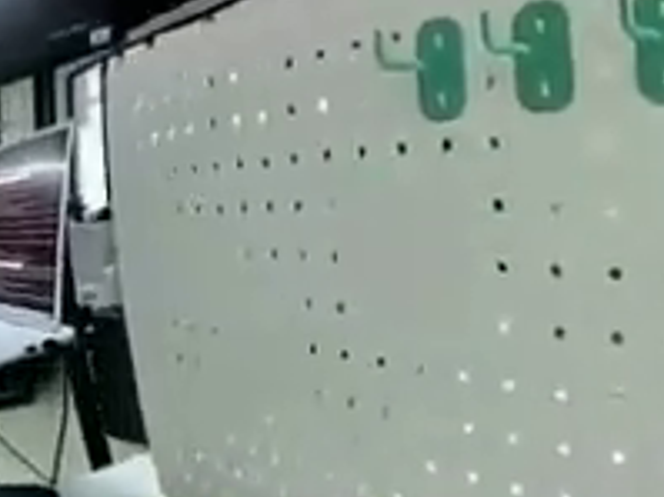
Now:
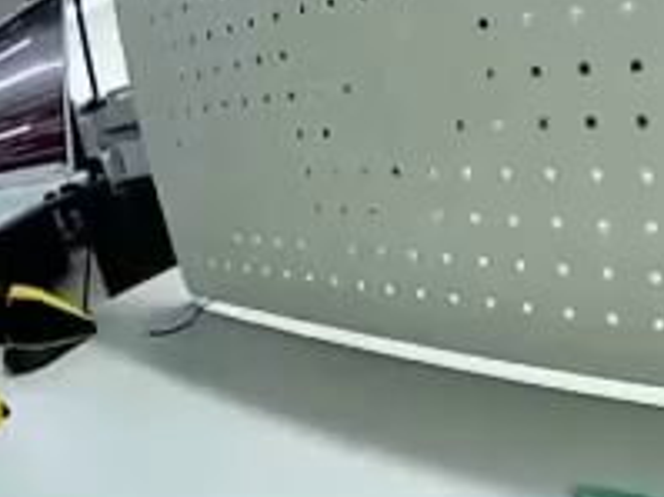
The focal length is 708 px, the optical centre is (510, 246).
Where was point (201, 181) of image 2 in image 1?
[185, 381]
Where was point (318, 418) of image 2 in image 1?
out of view
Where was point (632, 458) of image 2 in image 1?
out of view
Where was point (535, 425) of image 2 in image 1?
out of view
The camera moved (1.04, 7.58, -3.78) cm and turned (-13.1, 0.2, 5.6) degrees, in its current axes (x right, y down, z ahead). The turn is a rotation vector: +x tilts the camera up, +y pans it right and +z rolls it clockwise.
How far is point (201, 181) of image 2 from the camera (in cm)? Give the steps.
Same point in image 1: (185, 381)
Lens distortion: too large to triangulate
Depth by eye ≈ 52.1 cm
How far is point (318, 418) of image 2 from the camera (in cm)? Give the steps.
Same point in image 1: out of view, so can't triangulate
Depth by eye ≈ 40.8 cm
